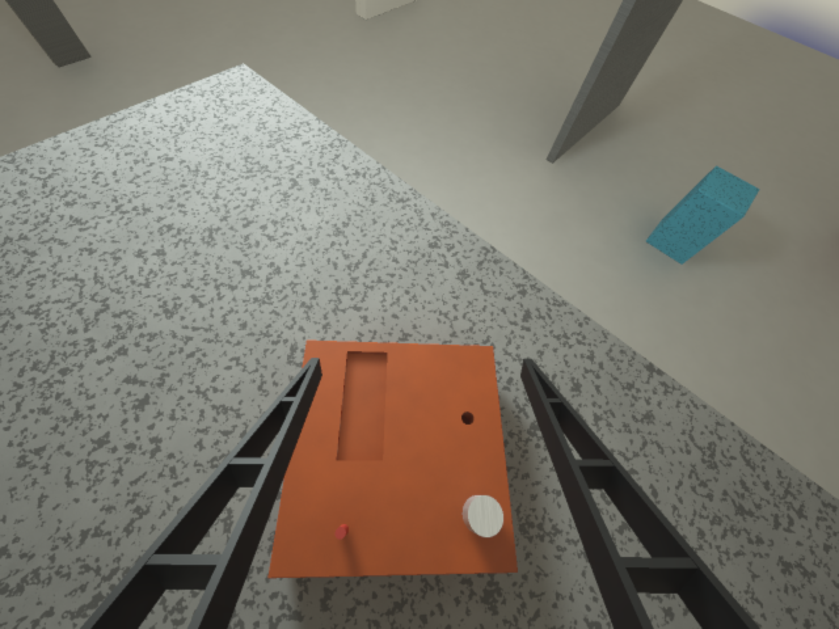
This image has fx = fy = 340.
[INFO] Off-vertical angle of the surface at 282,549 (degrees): 90
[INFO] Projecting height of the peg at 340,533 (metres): 0.02
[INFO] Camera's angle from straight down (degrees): 28
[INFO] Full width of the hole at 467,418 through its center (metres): 0.01
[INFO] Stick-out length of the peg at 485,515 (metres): 0.02
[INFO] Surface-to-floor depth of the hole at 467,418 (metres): 0.02
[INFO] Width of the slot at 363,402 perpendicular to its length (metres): 0.04
